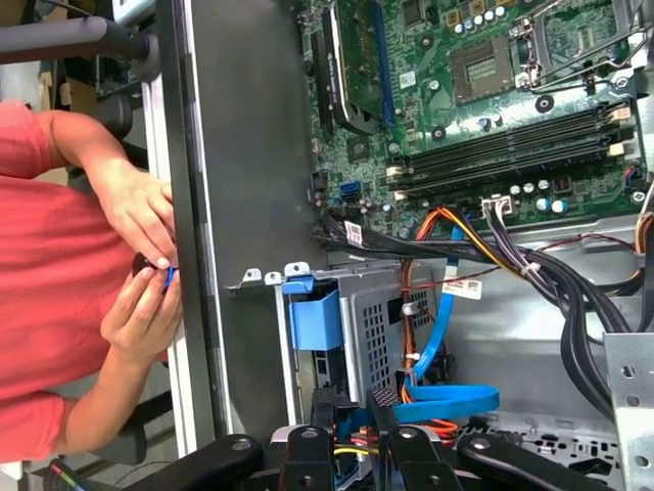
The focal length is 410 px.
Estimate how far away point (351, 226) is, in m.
0.280
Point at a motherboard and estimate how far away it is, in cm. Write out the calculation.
Location: (462, 104)
Edges: (310, 121), (635, 102)
Size in pixels = √((635 - 310)² + (121 - 102)²) = 326 px
Actual size ≈ 24.9 cm
Depth = focal length · actual size / size in pixels = 410 · 24.9 / 326 = 31.3 cm
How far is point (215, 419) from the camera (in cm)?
24.3
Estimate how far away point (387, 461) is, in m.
0.109
